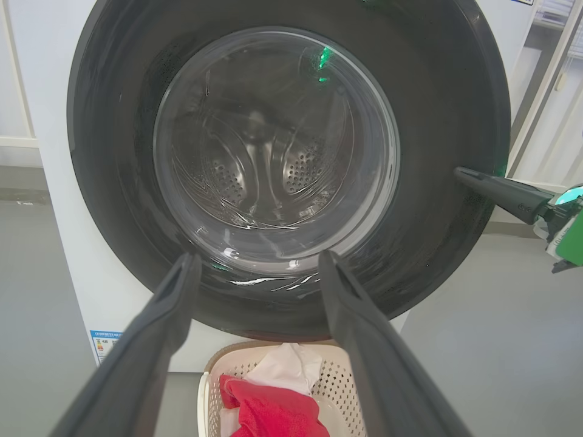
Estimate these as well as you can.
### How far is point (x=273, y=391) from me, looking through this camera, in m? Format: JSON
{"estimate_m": 0.481}

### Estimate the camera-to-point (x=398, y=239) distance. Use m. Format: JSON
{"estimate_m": 0.435}

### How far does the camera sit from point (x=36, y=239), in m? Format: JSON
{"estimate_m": 0.858}

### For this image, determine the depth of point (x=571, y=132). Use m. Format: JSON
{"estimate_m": 1.424}

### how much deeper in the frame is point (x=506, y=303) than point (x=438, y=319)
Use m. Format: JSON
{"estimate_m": 0.151}

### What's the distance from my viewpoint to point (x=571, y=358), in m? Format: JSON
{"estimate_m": 0.888}

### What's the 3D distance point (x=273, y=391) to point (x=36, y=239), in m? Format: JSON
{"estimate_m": 0.911}

